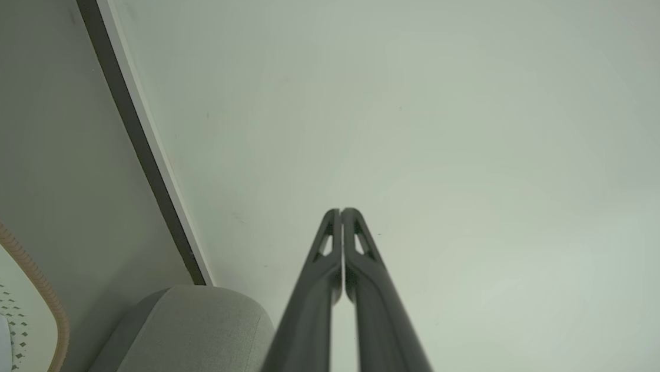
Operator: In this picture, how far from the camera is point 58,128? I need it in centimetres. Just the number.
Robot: 49.3
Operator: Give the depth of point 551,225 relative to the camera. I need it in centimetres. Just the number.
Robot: 73.9
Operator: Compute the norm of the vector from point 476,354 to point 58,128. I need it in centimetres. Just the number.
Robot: 145.0
